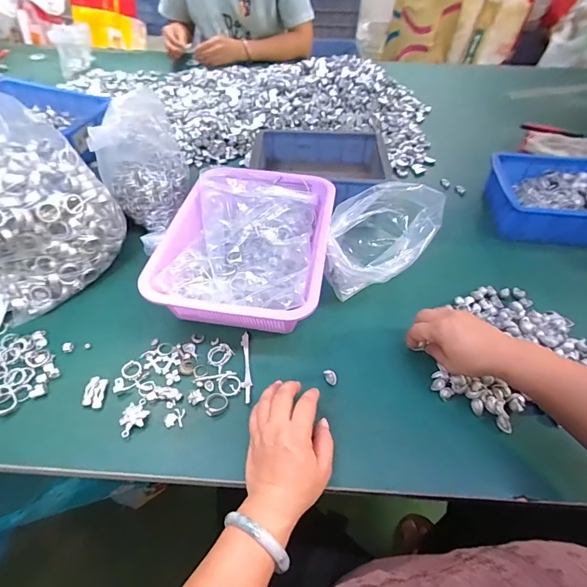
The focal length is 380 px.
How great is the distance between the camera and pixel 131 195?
1.952 feet

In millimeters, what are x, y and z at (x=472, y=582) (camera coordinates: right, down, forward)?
(108, 175, 227)

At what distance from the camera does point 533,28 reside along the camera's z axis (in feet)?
6.173

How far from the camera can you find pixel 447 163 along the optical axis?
4.140 ft

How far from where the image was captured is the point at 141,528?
0.971 m

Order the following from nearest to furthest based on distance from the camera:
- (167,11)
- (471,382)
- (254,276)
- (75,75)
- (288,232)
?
(471,382)
(254,276)
(288,232)
(75,75)
(167,11)

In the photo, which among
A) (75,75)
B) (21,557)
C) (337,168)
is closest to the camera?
(337,168)

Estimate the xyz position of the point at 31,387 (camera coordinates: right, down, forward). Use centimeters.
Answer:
(-30.8, 11.0, 44.2)

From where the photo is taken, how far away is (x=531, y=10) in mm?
1807

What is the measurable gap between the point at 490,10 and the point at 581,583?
210.0cm

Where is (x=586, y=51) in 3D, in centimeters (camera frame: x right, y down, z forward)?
(106.3, -87.9, 136.4)

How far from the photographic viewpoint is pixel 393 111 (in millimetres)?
838

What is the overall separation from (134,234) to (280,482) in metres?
0.460

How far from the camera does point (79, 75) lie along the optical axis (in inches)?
39.79

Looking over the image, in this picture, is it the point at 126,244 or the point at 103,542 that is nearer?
the point at 126,244

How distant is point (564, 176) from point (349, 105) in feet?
1.411

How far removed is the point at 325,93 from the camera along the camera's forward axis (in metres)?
0.811

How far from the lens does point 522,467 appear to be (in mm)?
415

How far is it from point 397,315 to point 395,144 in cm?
43.9

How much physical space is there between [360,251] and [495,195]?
0.865 ft

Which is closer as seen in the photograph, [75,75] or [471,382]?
[471,382]

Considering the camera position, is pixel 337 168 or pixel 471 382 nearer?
pixel 471 382

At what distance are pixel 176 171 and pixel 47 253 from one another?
0.780 feet
